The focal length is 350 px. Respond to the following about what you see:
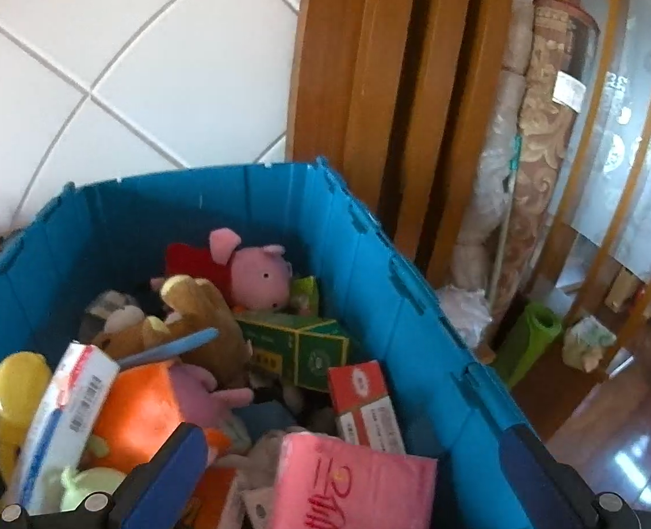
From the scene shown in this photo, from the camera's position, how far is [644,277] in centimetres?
79.0

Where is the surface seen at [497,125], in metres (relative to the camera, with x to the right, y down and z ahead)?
(0.438, -0.385, 0.812)

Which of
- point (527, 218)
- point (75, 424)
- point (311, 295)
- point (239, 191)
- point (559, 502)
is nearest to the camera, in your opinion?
point (559, 502)

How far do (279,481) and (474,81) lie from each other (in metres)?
0.858

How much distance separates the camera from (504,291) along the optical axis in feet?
3.528

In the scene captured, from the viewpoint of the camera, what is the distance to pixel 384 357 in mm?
275

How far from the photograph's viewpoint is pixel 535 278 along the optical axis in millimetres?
1155

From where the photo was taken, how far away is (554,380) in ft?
3.392

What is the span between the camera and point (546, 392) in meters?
1.068

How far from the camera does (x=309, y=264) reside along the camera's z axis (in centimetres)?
50.6

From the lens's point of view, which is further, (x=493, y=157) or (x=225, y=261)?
(x=493, y=157)

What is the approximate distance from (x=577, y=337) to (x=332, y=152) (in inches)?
38.76

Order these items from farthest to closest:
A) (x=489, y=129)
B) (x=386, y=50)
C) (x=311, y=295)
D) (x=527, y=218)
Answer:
(x=527, y=218) → (x=489, y=129) → (x=386, y=50) → (x=311, y=295)

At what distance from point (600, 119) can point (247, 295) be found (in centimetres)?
116.5

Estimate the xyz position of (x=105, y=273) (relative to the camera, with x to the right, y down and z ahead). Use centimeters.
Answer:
(-35.6, 0.1, 49.6)

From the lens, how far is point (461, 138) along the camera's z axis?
78.3 cm

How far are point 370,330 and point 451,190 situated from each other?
26.43 inches

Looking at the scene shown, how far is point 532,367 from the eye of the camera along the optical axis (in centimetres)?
110.6

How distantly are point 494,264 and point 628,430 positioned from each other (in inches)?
58.49

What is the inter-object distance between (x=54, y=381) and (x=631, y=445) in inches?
88.60

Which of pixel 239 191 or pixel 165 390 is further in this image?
pixel 239 191

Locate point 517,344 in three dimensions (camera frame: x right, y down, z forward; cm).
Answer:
(65.9, 25.6, 106.6)

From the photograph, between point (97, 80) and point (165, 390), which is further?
point (97, 80)
